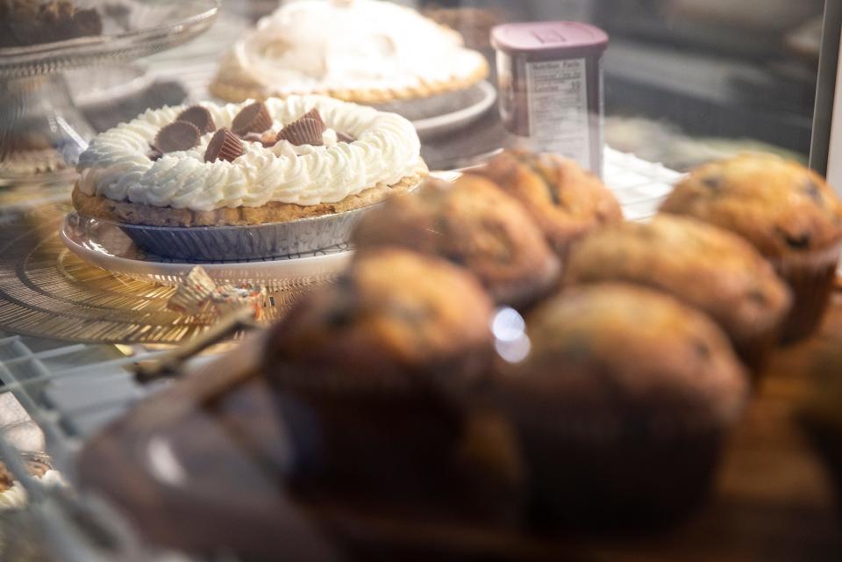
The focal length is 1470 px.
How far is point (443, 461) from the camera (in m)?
0.639
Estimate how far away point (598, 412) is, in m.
0.616
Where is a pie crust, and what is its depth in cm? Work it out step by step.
Location: (235, 213)
Edges: (82, 213), (424, 176)
Size in the image = √((424 - 82)² + (213 - 176)²) = 344 px
True size ≈ 23.6 cm
Distance = focal length × true size / size in the image = 1470 × 23.6 / 344 = 100.8 cm
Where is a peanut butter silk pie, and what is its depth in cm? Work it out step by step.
Location: (246, 175)
Edges: (73, 193), (420, 159)
Size in the image = √((420 - 73)² + (193 - 159)²) = 349 px
True size ≈ 24.2 cm
Distance = focal length × true size / size in the image = 1470 × 24.2 / 349 = 101.9 cm
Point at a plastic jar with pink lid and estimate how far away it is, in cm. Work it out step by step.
Location: (553, 88)
Edges: (531, 23), (596, 174)
Size in the image = √((596 - 531)² + (174 - 23)²) = 164 px
True size ≈ 11.2 cm
Distance = focal length × true size / size in the image = 1470 × 11.2 / 164 = 100.4 cm
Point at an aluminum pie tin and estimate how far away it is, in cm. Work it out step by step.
Location: (245, 237)
Edges: (134, 242), (381, 203)
Size in the image = √((381 - 134)² + (242 - 203)²) = 250 px
True size ≈ 17.2 cm
Distance = focal length × true size / size in the image = 1470 × 17.2 / 250 = 101.1 cm
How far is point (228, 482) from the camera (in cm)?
64.9
